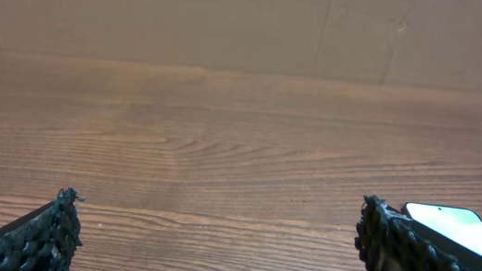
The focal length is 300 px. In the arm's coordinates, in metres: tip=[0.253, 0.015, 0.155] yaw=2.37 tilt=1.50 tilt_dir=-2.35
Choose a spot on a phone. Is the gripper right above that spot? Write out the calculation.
Phone: at (456, 222)
Spot straight below the gripper: below the image
Error right in the image ≈ 0.254 m
Error up in the image ≈ 0.139 m
Image right, in the arm's axes = (cos(yaw), sin(yaw)) = (cos(2.37), sin(2.37)) = (-0.717, 0.697)
Image up, in the arm's axes = (-sin(yaw), cos(yaw)) = (-0.697, -0.717)
Move = error right * image right + error up * image up = 0.254 * (-0.717, 0.697) + 0.139 * (-0.697, -0.717) = (-0.279, 0.077) m
Target = tip + move = (0.253, 0.015) + (-0.279, 0.077) = (-0.026, 0.092) m
Distance to move = sqrt((-0.279)^2 + 0.077^2) = 0.289 m
Lined up (within 0.02 m)? 0.289 >= 0.02, so no
